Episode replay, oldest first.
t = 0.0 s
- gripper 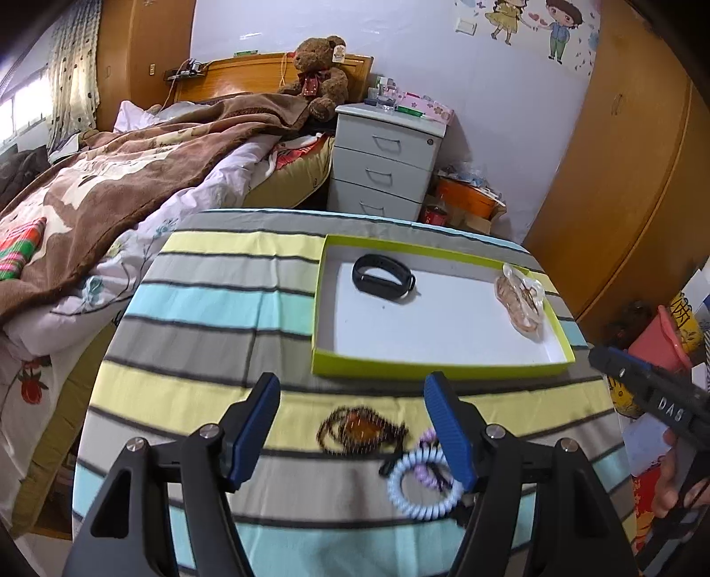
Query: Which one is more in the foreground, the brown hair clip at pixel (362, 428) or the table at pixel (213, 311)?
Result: brown hair clip
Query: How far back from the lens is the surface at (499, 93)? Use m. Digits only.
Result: 0.853
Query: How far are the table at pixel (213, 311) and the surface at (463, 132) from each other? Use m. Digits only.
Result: 1.369
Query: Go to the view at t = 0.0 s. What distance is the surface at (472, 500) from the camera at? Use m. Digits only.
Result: 0.147
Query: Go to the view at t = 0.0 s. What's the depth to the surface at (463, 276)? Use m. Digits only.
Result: 0.321
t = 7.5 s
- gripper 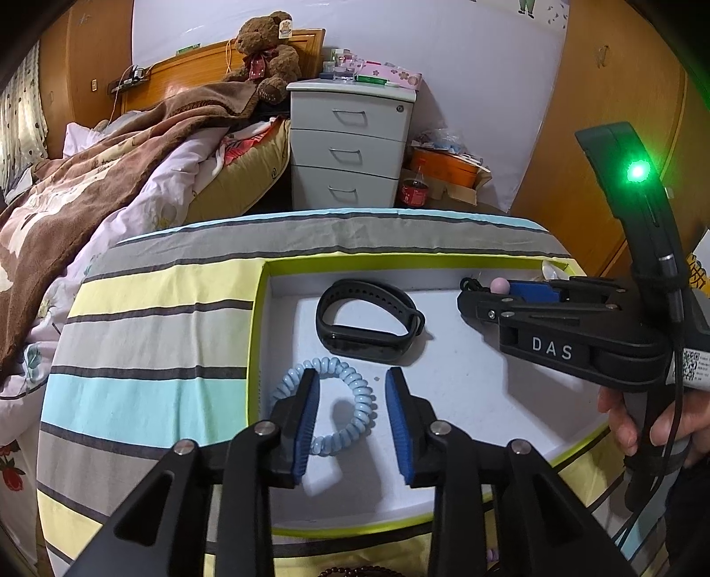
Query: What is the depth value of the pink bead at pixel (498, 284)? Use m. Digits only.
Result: 0.172
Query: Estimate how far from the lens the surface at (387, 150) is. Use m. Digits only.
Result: 0.761
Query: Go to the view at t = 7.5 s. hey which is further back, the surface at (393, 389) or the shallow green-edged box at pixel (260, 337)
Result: shallow green-edged box at pixel (260, 337)
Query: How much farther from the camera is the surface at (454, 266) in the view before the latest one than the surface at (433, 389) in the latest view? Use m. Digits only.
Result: 0.161
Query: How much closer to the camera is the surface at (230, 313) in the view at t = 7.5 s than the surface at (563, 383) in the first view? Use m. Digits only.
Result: 0.061
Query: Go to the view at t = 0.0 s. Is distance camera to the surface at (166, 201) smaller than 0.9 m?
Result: yes
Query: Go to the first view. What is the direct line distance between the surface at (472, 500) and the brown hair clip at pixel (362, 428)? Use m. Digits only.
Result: 0.103
